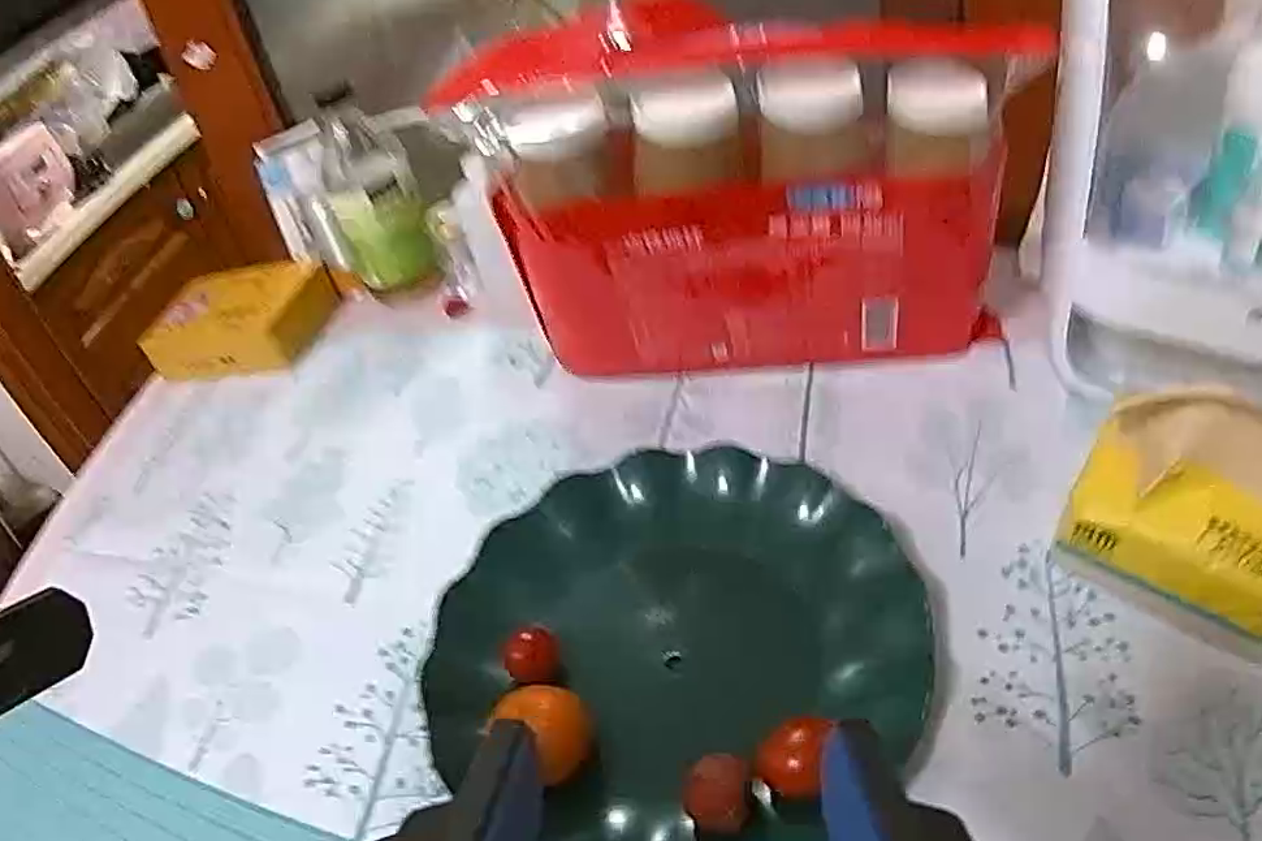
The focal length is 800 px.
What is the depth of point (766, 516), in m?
0.41
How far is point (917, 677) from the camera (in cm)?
33.1
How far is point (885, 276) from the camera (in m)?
0.43
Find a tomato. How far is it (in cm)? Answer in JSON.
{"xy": [789, 760], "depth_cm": 31.0}
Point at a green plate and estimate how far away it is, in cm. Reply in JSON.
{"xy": [716, 596], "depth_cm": 39.4}
